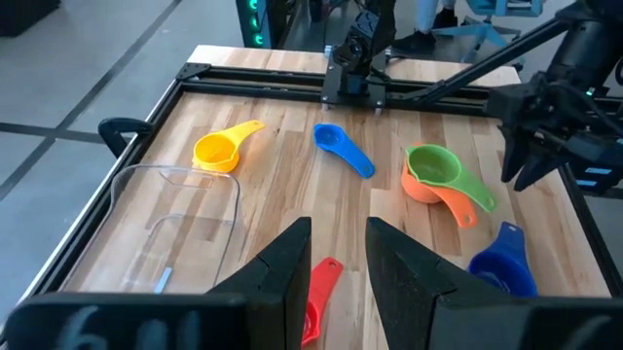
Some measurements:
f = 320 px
Q: Plotting raw top-origin pixel (x, y) centers on a standard y-up chart, which point sits nearer the chart's bottom, the light green plastic measuring cup at (435, 166) or the blue cup at (498, 265)?
A: the light green plastic measuring cup
Q: If I tell the robot to shift its gripper leftward in the camera frame, will that help it reach the light green plastic measuring cup at (435, 166)?
A: no
Q: In pixel coordinates with the origin at the top-left and y increasing downward, which has the larger y value: the blue cup at (498, 265) or the light green plastic measuring cup at (435, 166)?
A: the blue cup
Q: To move the light green plastic measuring cup at (435, 166) toward the middle of the image, do I slide it right or left?
A: left
